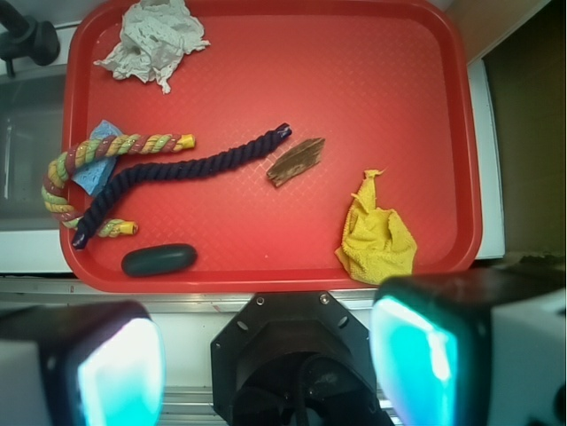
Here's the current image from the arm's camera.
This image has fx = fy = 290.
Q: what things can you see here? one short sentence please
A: there's a tray holding two ropes, a crumpled whitish paper or cloth, a blue cloth, a yellow cloth, a brown leaf-like piece and a dark oval object, with a tap and sink at the edge.
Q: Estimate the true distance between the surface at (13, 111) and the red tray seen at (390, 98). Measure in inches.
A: Best guess: 15.8 inches.
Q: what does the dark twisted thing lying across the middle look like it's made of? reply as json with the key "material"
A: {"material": "rope or twisted cord"}
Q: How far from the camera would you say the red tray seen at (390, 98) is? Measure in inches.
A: The camera is 11.0 inches from the red tray seen at (390, 98).
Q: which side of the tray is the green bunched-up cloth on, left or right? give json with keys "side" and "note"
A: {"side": "right", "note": "the bunched-up cloth there is yellow, not green"}
